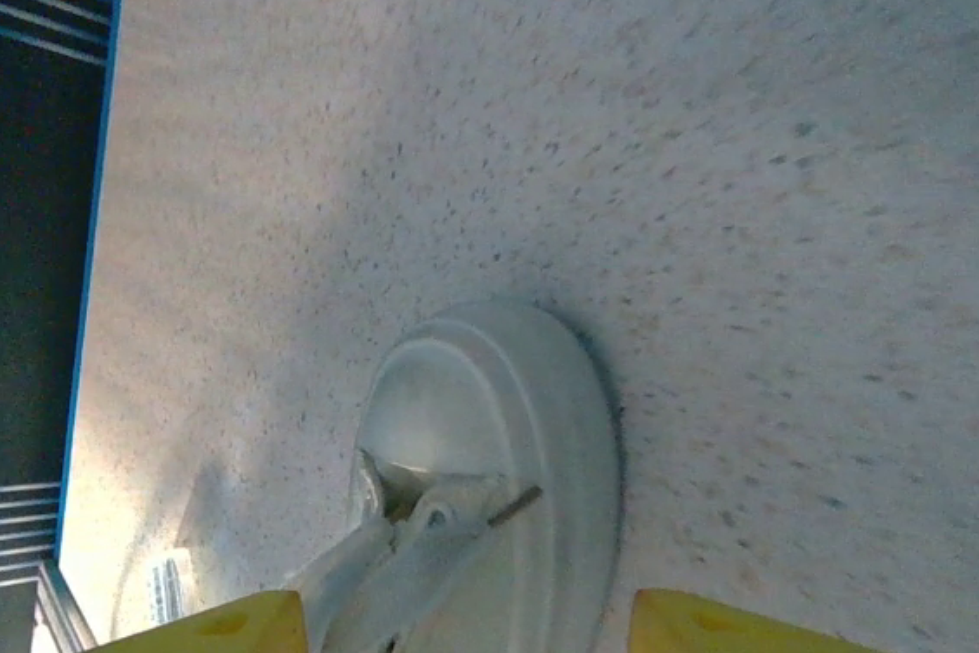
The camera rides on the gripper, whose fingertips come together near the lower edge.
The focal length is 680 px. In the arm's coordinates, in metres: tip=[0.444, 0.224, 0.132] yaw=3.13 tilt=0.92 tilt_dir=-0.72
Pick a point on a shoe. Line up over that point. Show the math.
Shoe: at (496, 487)
Where the gripper would land: (787, 531)
Error right in the image ≈ -0.060 m
Error up in the image ≈ 0.011 m
Image right, in the arm's axes = (cos(yaw), sin(yaw)) = (cos(3.13), sin(3.13)) = (-1.000, 0.012)
Image up, in the arm's axes = (-sin(yaw), cos(yaw)) = (-0.012, -1.000)
Move = error right × image right + error up × image up = -0.060 × (-1.000, 0.012) + 0.011 × (-0.012, -1.000) = (0.060, -0.012) m
Target = tip + move = (0.444, 0.224) + (0.060, -0.012) = (0.504, 0.212) m
Length of the move = √(0.060² + (-0.012)²) = 0.061 m
Lined up to begin with (within 0.02 m)? 0.061 ≥ 0.02, so no
